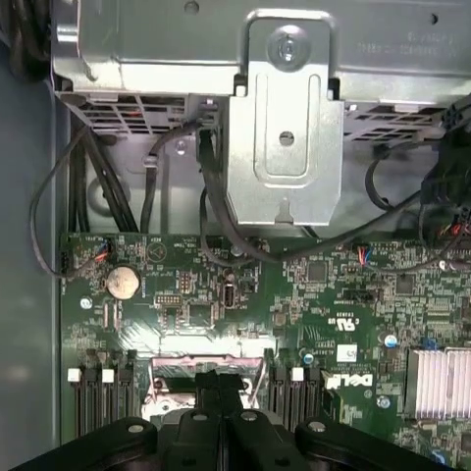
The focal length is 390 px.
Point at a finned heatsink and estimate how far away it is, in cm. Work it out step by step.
Location: (445, 380)
Endpoints: (443, 418), (447, 350)
Size in pixels = sqrt((447 - 443)**2 + (418 - 350)**2) = 68 px
Actual size ~ 4.5 cm
Depth = focal length * actual size / size in pixels = 390 * 4.5 / 68 = 25.8 cm
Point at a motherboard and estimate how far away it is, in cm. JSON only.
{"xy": [402, 355], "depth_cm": 25.6}
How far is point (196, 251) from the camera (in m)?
0.248
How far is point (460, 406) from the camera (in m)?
0.252
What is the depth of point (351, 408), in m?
0.257
